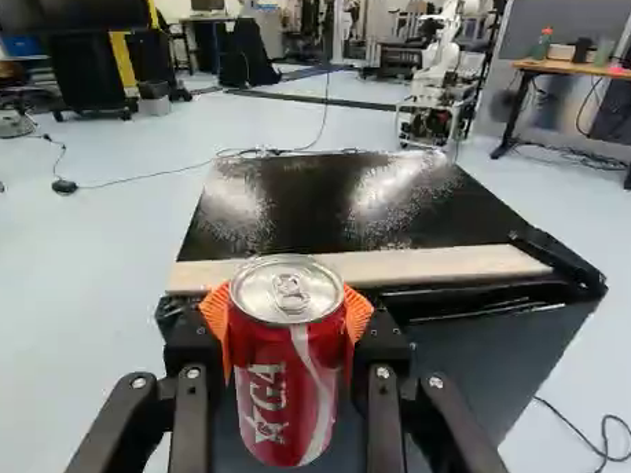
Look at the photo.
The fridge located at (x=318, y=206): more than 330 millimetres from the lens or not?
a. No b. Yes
b

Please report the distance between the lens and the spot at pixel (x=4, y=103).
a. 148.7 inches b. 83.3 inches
a

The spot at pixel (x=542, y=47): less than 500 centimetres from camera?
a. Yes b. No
a

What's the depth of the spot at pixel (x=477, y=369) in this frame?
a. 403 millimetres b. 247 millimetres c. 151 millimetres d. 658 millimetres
a

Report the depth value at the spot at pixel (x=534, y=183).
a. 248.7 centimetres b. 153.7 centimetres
a

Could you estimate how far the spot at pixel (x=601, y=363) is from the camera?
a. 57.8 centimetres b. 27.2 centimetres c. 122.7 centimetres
c

